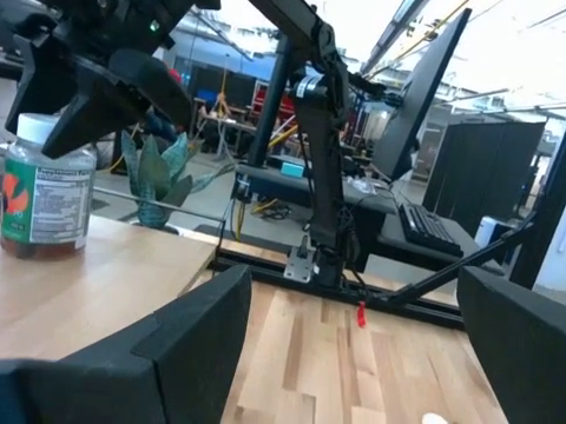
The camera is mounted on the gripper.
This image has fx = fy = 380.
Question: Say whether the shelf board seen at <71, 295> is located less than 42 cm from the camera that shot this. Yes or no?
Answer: Yes

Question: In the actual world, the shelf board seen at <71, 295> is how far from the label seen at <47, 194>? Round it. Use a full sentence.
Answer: The shelf board seen at <71, 295> and the label seen at <47, 194> sit about 8 cm from each other.

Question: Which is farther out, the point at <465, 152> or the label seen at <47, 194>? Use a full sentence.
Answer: Of the point at <465, 152> and the label seen at <47, 194>, the more distant from the viewpoint is the point at <465, 152>.

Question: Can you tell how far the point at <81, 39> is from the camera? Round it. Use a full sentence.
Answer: The z-distance from the camera to the point at <81, 39> is 32 cm.

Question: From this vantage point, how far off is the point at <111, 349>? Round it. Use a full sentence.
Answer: The photo places the point at <111, 349> at a depth of 6 cm.

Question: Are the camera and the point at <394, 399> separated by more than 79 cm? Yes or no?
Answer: No

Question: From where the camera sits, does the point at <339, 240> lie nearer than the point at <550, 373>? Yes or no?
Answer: No

